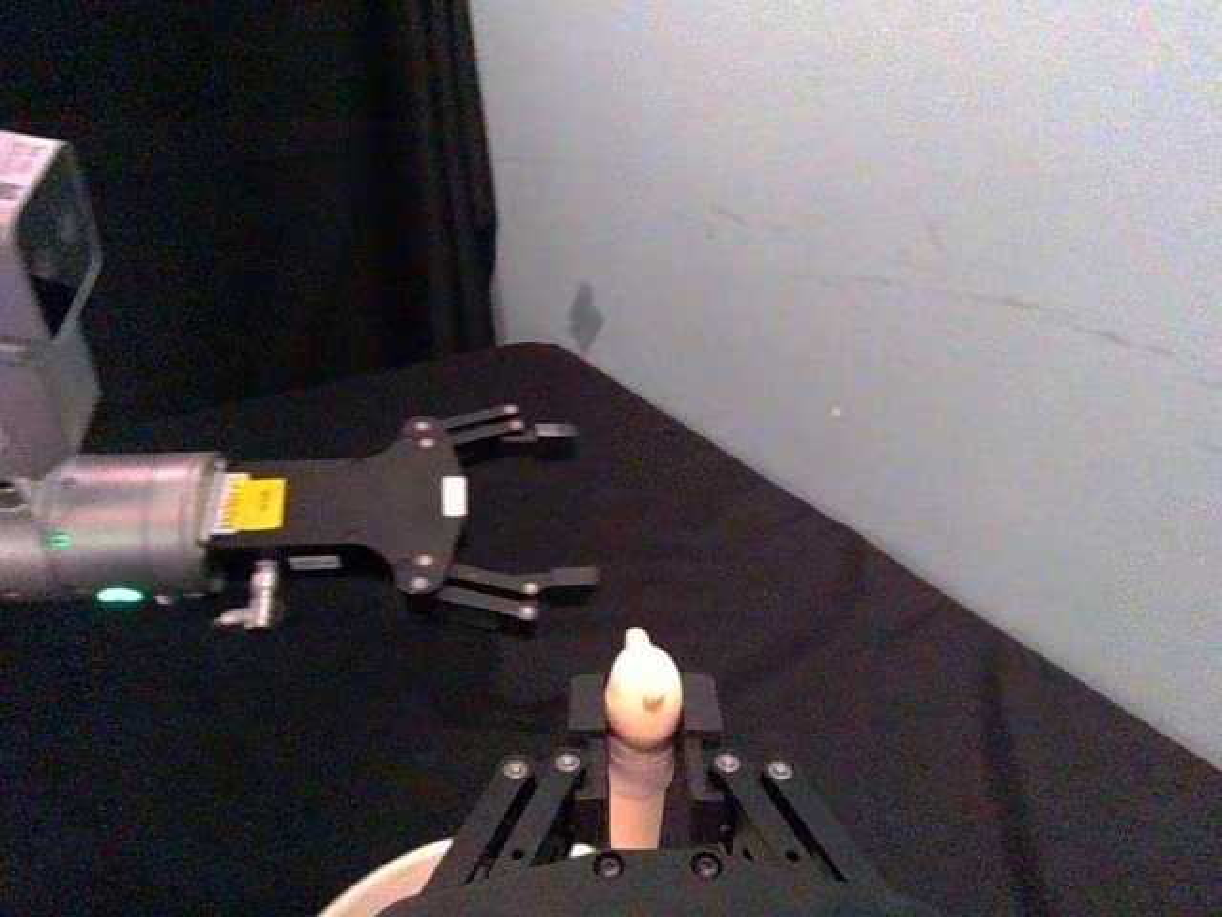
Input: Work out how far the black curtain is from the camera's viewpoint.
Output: 32.0 in.
